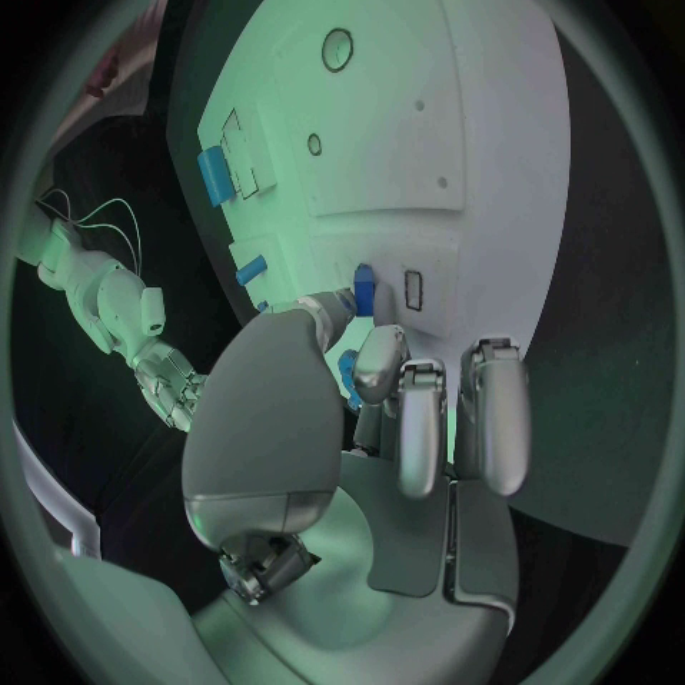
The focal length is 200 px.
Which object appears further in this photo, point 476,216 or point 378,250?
point 378,250

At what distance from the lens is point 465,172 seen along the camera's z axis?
6.8 cm

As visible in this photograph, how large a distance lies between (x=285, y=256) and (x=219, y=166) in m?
0.127

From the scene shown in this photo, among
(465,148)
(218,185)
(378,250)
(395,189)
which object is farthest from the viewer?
(218,185)

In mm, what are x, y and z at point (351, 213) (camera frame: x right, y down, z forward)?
(6, -72, 127)

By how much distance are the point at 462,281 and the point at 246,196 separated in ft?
0.641

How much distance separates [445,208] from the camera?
3.18 inches

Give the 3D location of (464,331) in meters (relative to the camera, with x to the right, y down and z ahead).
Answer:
(0.082, -0.006, 0.118)

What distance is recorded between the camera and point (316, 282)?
20.1 centimetres

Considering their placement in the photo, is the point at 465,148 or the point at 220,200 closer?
the point at 465,148

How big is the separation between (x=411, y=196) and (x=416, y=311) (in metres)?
0.062

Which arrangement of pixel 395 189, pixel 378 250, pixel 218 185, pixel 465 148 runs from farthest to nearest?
pixel 218 185
pixel 378 250
pixel 395 189
pixel 465 148

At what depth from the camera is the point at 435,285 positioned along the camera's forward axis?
0.109 m

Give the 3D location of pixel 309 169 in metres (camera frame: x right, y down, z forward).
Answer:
(-0.024, -0.099, 0.119)

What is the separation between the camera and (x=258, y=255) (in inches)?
9.17

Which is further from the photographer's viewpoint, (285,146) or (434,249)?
(285,146)

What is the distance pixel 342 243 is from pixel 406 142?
0.251 feet

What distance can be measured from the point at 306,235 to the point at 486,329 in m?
0.158

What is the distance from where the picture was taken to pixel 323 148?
4.07 inches

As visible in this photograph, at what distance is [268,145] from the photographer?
0.443ft

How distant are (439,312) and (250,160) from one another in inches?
7.19

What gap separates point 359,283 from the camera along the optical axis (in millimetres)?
131

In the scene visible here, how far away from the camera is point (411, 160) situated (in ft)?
0.258
